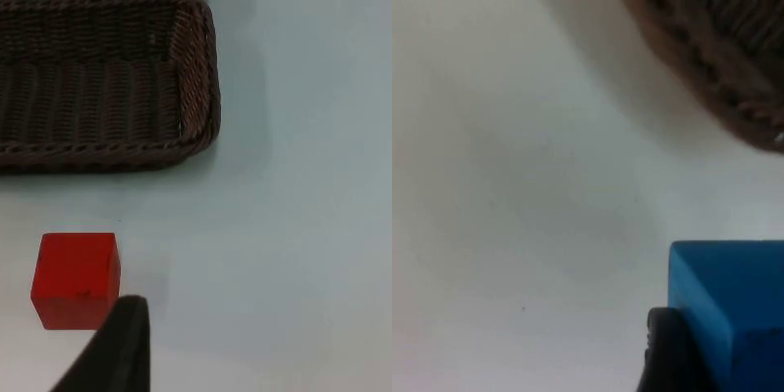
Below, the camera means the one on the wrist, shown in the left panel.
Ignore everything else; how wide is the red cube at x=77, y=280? 0.058 m
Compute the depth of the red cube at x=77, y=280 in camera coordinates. 0.382 m
